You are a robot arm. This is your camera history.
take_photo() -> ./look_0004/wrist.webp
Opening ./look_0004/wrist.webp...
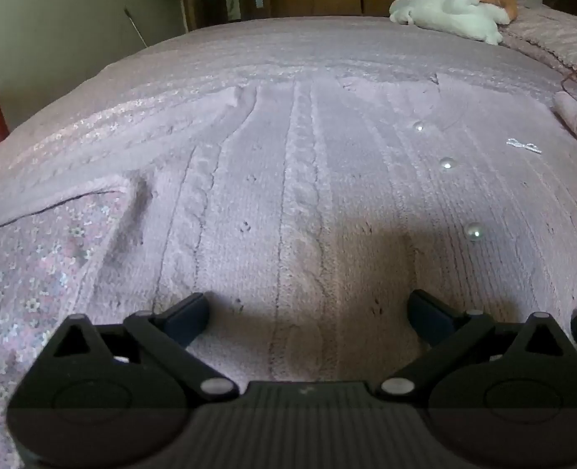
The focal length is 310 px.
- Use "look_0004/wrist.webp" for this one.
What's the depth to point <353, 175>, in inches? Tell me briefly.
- Point <353, 175> sits 8.2 inches from the camera.
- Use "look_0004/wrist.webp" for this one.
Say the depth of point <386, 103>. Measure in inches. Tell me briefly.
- The distance from the camera to point <386, 103> is 11.9 inches.
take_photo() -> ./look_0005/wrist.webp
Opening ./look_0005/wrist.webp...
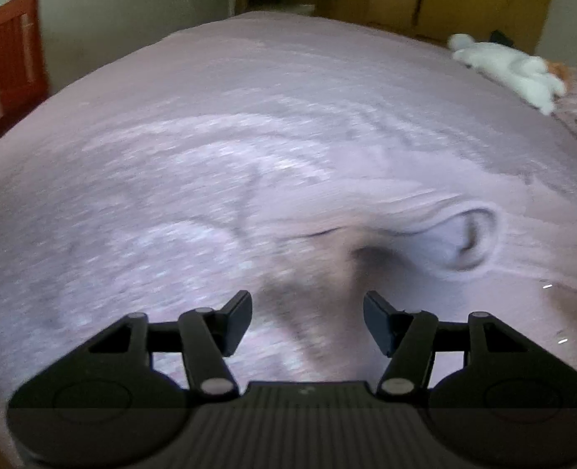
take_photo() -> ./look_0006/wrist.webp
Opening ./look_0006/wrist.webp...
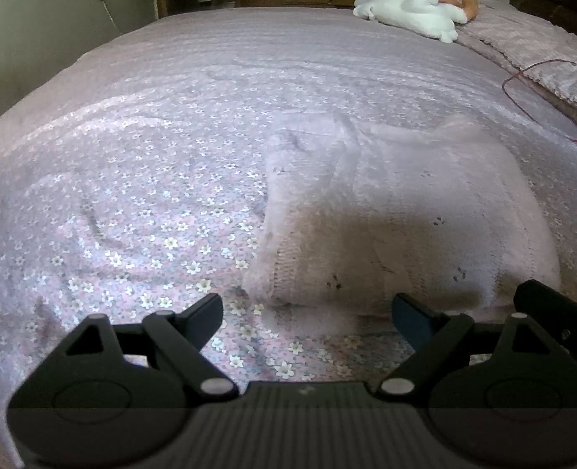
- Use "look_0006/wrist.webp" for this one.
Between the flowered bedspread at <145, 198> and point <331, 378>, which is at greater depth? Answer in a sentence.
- Comparing how far the flowered bedspread at <145, 198> and point <331, 378> are from the camera, the farther is the flowered bedspread at <145, 198>.
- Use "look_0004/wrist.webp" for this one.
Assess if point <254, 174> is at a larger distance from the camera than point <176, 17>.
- no
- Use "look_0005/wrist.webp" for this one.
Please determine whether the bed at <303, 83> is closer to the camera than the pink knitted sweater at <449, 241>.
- no
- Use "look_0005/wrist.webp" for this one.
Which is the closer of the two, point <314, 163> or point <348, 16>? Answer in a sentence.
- The nearer to the camera, of point <314, 163> and point <348, 16>, is point <314, 163>.
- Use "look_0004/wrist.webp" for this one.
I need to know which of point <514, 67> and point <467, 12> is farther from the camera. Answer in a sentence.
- Between point <514, 67> and point <467, 12>, the object deeper in the scene is point <467, 12>.
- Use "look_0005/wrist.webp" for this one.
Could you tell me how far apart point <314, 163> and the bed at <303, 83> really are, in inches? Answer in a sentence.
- In the real scene, point <314, 163> and the bed at <303, 83> are separated by 10.4 inches, point to point.
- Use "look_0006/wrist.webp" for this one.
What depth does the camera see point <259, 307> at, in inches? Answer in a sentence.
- Seen from the camera, point <259, 307> lies at a depth of 7.9 inches.
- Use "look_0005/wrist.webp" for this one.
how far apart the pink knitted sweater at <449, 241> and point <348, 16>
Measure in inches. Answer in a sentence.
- The direct distance between the pink knitted sweater at <449, 241> and point <348, 16> works out to 110.0 inches.
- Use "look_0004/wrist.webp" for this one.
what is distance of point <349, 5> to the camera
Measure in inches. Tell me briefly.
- Point <349, 5> sits 80.1 inches from the camera.
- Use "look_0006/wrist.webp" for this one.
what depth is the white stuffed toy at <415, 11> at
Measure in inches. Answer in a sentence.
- Measured from the camera, the white stuffed toy at <415, 11> is 31.9 inches away.
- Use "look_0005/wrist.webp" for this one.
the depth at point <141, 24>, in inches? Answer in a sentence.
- Judging by eye, point <141, 24> is 62.9 inches from the camera.
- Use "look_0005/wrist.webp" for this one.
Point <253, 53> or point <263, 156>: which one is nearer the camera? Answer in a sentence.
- Looking at point <253, 53> and point <263, 156>, what sits nearer the lens is point <263, 156>.
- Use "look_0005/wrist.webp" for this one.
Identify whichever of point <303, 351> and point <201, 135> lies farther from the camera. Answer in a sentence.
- Out of point <303, 351> and point <201, 135>, the one further from the camera is point <201, 135>.
